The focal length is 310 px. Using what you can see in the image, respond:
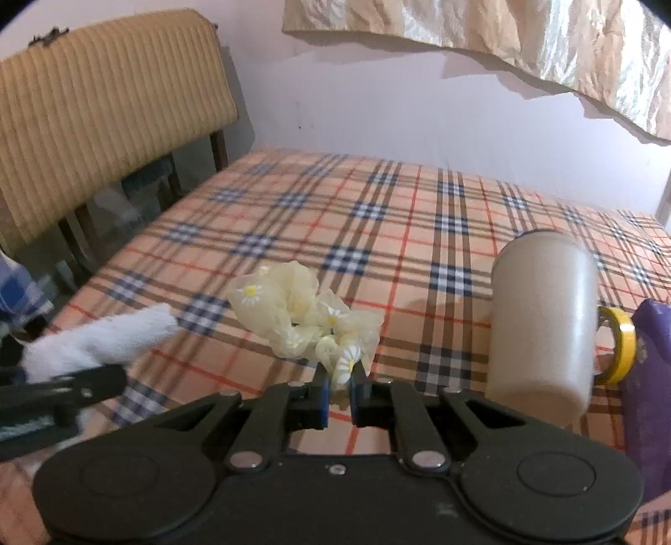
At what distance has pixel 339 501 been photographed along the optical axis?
0.04 m

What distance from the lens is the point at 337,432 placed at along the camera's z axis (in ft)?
0.57

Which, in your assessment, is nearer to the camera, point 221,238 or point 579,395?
point 579,395

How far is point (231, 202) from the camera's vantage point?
385mm

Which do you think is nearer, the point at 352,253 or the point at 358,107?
the point at 352,253

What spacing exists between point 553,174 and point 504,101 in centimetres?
27.1

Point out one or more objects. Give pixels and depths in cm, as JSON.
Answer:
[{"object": "cup", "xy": [545, 323], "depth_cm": 14.5}]

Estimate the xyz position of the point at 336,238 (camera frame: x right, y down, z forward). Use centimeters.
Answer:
(-0.2, -5.6, 31.7)

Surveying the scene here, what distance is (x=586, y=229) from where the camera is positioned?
33.7 cm

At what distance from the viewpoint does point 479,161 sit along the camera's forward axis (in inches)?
32.23

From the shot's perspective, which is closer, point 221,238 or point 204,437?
point 204,437

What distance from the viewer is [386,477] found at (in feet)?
0.17

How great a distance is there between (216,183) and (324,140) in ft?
2.06

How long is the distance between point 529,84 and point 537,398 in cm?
90.5

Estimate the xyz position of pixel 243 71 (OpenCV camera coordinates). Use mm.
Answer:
(-325, -768, 838)

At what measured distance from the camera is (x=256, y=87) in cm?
87.5

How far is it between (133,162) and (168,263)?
50.5cm

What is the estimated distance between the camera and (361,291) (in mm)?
261
